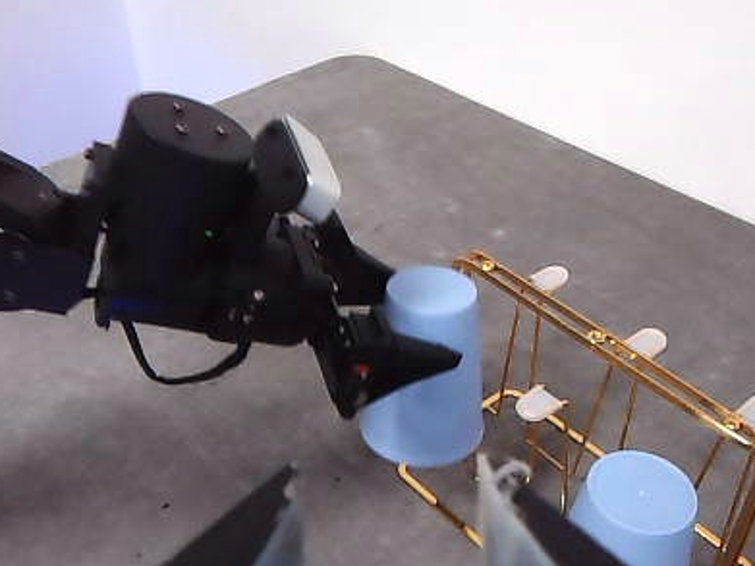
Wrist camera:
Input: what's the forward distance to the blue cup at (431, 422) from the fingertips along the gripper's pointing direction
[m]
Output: Around 0.345 metres
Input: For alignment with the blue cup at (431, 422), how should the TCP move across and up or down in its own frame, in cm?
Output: Right: 1.5 centimetres, down: 16.7 centimetres
